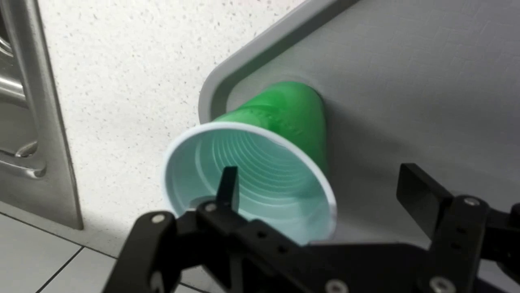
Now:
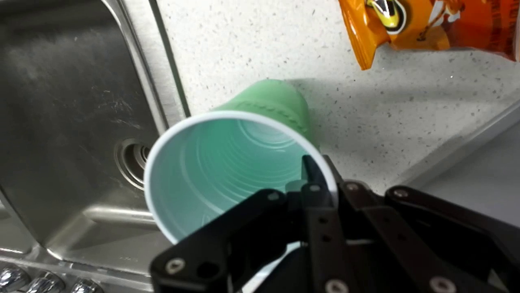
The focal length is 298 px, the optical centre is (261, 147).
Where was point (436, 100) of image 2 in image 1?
out of view
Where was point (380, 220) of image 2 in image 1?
on the gripper
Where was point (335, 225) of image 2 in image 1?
on the gripper
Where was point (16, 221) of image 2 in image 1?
out of view
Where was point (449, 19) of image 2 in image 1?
out of view
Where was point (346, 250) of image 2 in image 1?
on the gripper
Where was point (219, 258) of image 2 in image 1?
on the gripper
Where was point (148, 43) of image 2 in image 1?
out of view
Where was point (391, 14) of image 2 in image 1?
out of view
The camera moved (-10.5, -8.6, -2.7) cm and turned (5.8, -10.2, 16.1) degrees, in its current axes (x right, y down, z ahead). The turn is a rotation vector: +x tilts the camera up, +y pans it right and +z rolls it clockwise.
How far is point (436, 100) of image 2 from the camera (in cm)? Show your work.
Match in image 1: out of view, so can't triangulate
Depth ~ 22.3 cm
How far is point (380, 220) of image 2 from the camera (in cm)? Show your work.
Match in image 1: it moves with the camera, so can't triangulate
Depth ~ 9.9 cm
